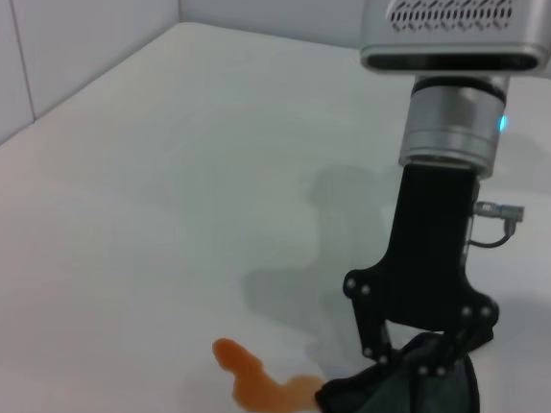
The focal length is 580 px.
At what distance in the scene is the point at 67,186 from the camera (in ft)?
1.832

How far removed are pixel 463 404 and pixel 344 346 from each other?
0.309 ft

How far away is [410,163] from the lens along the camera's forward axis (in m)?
0.353

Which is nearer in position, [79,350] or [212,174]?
[79,350]

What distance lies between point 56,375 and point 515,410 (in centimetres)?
30.4

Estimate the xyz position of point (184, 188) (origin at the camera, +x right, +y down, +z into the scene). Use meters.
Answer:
(-0.088, -0.017, 0.571)

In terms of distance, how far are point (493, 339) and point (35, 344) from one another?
330 mm

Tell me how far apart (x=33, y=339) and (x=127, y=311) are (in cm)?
6.5

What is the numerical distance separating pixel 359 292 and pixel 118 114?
0.432 meters

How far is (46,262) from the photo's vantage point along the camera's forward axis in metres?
0.472

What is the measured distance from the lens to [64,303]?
437 millimetres

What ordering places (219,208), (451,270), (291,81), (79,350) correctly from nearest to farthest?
(451,270) < (79,350) < (219,208) < (291,81)

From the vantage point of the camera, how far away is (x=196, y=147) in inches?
25.05

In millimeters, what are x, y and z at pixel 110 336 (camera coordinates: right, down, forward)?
(-116, 92, 415)

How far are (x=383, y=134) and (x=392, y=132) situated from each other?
0.60 inches

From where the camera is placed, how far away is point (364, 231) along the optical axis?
0.535 m

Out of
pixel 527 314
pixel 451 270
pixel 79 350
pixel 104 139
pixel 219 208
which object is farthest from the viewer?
pixel 104 139

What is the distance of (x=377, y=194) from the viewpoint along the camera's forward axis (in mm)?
587

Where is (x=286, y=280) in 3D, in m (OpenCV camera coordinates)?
(0.009, 0.061, 0.475)

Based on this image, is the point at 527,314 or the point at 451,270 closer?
the point at 451,270

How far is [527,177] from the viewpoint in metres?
0.637

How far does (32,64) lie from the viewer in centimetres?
62.6

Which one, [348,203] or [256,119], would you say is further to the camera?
[256,119]
